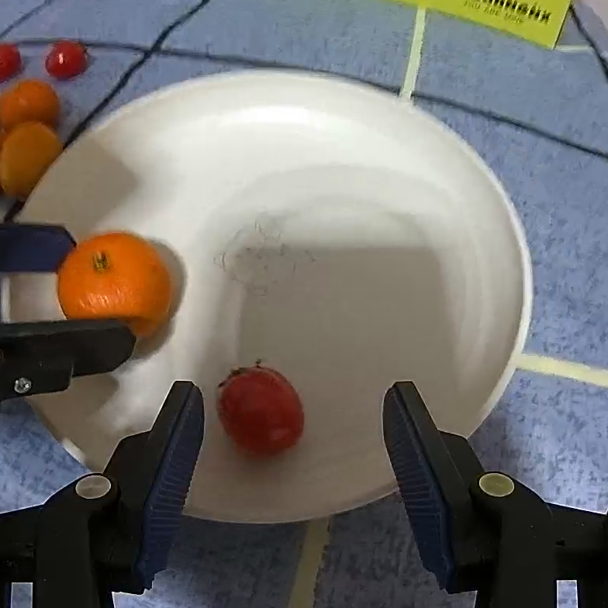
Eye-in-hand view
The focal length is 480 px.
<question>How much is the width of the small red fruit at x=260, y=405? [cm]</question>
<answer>2.3 centimetres</answer>
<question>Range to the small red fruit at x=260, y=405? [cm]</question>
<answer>12.9 centimetres</answer>
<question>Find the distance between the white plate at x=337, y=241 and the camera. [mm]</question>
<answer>190 millimetres</answer>
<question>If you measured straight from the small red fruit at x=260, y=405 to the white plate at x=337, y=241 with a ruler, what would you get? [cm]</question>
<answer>8.3 centimetres</answer>
